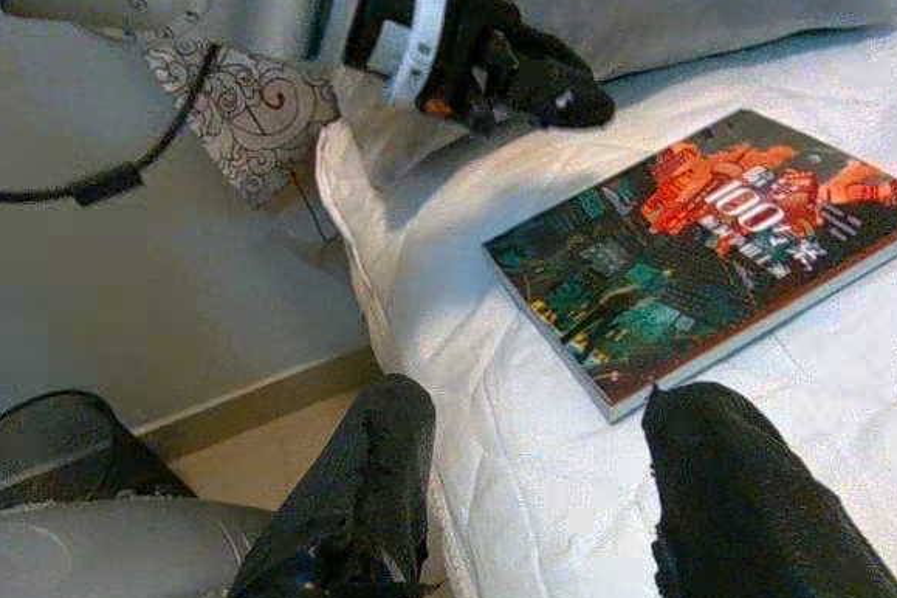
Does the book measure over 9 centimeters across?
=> yes
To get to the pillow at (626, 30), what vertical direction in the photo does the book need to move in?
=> up
